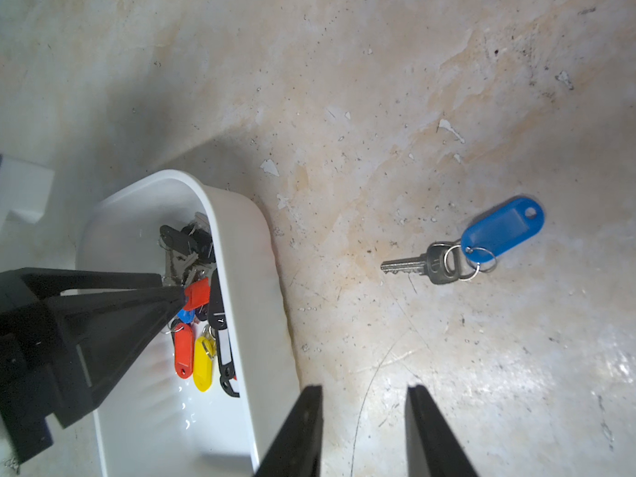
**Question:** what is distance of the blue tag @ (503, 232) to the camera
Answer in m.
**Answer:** The blue tag @ (503, 232) has a depth from the camera of 0.167 m.

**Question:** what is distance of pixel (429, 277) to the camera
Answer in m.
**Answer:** Pixel (429, 277) has a depth from the camera of 0.192 m.

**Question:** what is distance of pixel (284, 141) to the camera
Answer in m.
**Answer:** Pixel (284, 141) has a depth from the camera of 0.247 m.

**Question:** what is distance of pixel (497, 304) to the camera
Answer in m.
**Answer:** Pixel (497, 304) has a depth from the camera of 0.175 m.

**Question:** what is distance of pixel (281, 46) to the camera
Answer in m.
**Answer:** Pixel (281, 46) has a depth from the camera of 0.246 m.

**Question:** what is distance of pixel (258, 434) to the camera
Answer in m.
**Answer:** Pixel (258, 434) has a depth from the camera of 0.185 m.

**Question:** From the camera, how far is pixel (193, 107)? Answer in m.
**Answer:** Seen from the camera, pixel (193, 107) lies at a depth of 0.297 m.

